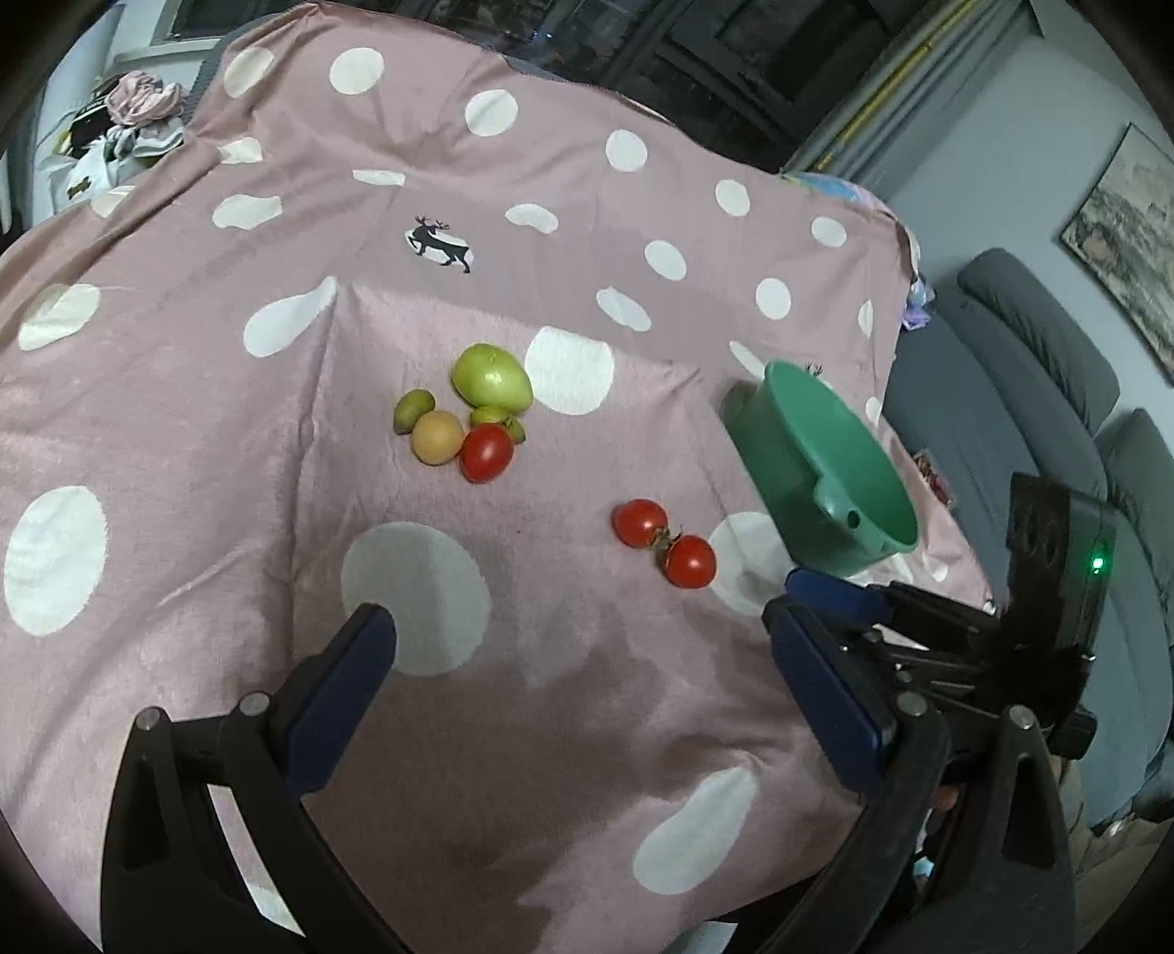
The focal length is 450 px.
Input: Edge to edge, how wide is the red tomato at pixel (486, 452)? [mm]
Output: roughly 29 mm
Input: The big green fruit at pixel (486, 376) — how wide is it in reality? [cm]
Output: roughly 4.6 cm
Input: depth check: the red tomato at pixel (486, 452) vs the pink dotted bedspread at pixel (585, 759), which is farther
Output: the red tomato
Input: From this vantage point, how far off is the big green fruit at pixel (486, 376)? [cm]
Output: roughly 24.1 cm
